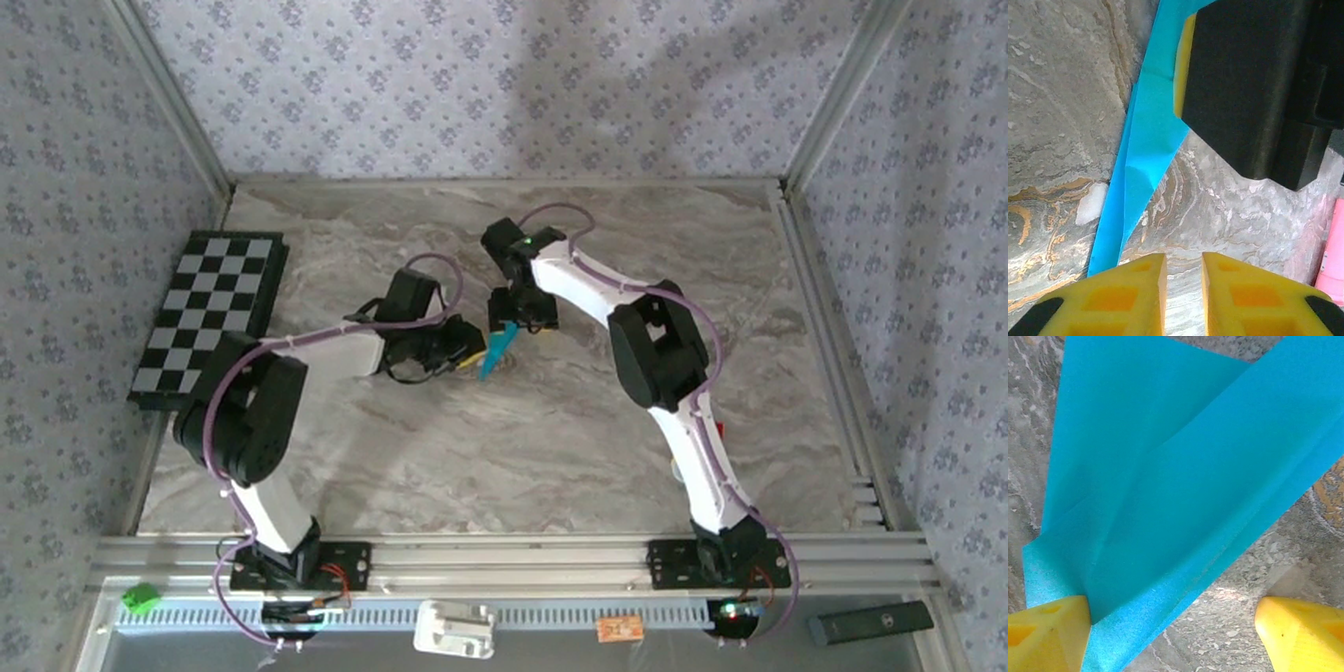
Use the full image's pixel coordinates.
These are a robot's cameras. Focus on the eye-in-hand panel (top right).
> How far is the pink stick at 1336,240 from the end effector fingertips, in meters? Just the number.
0.348
